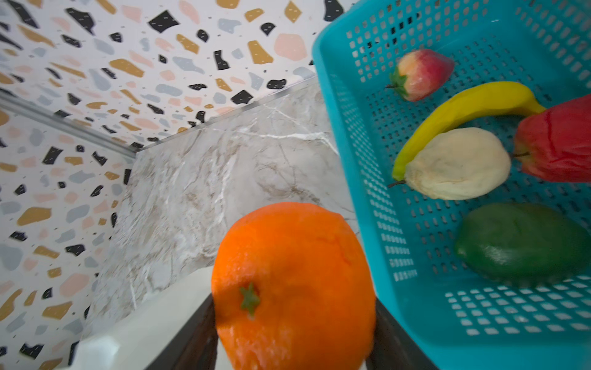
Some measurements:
For a two-finger grasp, how wide is the pinkish-red fruit near (423, 71) in centimeters? No need to be exact.
6 centimeters

Which has the larger distance to the camera, the pinkish-red fruit near (423, 71) or the orange near (292, 287)?
the pinkish-red fruit

